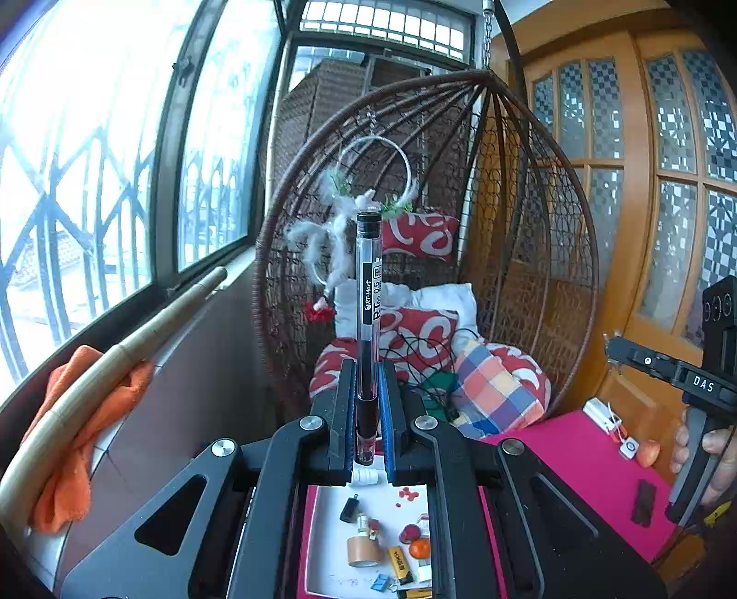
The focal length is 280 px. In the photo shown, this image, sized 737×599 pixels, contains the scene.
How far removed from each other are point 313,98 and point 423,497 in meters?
1.599

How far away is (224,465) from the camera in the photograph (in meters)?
0.059

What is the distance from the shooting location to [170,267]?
0.541 m

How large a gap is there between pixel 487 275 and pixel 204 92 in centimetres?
128.5

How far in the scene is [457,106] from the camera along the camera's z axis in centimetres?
61.0

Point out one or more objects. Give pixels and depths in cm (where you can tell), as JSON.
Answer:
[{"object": "bamboo pole", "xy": [92, 392]}, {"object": "tape roll", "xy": [363, 551]}, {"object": "orange ball", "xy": [419, 549]}, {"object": "black clip", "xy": [350, 508], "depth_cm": 40.0}, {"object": "pink table", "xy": [576, 461], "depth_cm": 50.2}, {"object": "clear-barrelled gel pen", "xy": [369, 304]}]

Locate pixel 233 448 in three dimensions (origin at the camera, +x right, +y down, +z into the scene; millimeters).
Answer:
(-36, 41, 65)

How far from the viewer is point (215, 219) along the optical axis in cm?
102.1

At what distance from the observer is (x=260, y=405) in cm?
108.0

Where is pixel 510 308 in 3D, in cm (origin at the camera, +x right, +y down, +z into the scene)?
(56.7, 2.9, 100.2)

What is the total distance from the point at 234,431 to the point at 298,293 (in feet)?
1.499

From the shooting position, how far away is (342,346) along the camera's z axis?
33.96 inches

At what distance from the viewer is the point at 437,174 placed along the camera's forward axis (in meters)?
1.224

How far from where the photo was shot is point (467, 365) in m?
0.893

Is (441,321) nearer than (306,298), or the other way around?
(306,298)

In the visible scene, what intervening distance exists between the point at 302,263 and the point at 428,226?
509mm

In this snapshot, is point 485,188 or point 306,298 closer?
point 306,298

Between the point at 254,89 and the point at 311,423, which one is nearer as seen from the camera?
the point at 311,423
